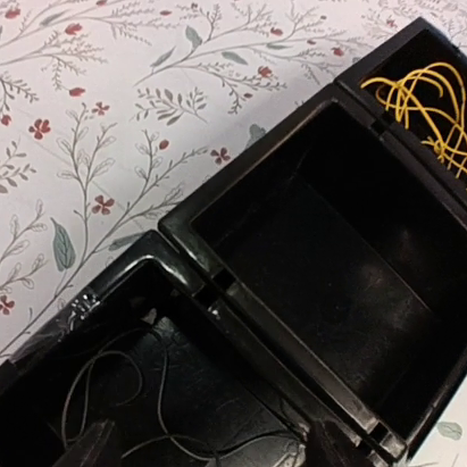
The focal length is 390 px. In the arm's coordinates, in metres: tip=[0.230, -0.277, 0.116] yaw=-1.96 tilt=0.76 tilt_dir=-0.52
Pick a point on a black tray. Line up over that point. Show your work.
Black tray: pixel (418, 46)
Where the gripper would land: (190, 400)
Error right in the image ≈ 0.148 m
Error up in the image ≈ 0.217 m
Image right, in the arm's axes = (cos(yaw), sin(yaw)) = (cos(-1.96), sin(-1.96)) = (-0.379, -0.925)
Image up, in the arm's axes = (-sin(yaw), cos(yaw)) = (0.925, -0.379)
Move = error right · image right + error up · image up = 0.148 · (-0.379, -0.925) + 0.217 · (0.925, -0.379) = (0.145, -0.219) m
Goal = tip + move = (0.230, -0.277) + (0.145, -0.219) = (0.375, -0.496) m
Distance to move = √(0.145² + (-0.219)²) = 0.263 m
Lined up before the move (within 0.02 m)? 0.263 ≥ 0.02, so no
